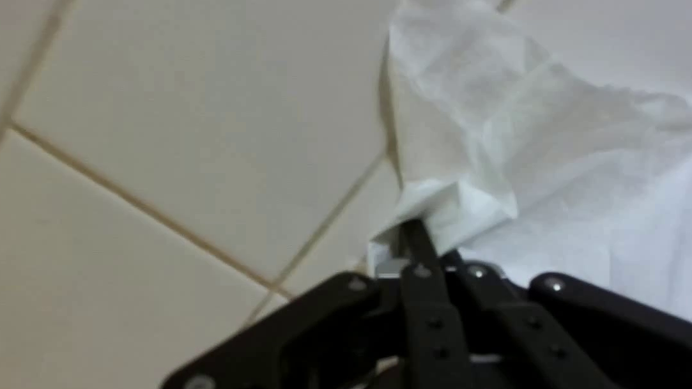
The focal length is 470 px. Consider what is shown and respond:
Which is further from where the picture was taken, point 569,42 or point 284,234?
point 284,234

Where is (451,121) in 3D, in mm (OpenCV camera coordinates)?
(34, -24, 153)

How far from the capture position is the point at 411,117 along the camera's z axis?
153 mm

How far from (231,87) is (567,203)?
0.121 m

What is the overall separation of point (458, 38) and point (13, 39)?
0.443 ft

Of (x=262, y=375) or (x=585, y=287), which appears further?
(x=585, y=287)

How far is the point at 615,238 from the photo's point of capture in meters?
0.171

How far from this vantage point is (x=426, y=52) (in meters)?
0.148

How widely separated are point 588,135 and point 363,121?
0.075 m

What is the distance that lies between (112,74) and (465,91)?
0.112 meters

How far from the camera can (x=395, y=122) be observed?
0.509 ft

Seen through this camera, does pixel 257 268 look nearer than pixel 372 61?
No

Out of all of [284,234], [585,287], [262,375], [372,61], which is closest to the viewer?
[262,375]

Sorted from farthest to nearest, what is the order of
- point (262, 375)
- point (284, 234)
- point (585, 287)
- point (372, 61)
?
point (284, 234)
point (372, 61)
point (585, 287)
point (262, 375)

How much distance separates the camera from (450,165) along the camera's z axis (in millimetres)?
155

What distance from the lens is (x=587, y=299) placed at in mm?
114

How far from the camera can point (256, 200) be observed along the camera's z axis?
0.164 m

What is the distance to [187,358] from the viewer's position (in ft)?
0.617

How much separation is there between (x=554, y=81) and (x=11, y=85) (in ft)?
0.562

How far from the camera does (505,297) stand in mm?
114

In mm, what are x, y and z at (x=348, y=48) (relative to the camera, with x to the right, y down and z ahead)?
(1, -45, 146)

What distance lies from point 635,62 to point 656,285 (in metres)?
0.083

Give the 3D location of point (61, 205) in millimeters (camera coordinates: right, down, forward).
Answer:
(-99, 4, 162)
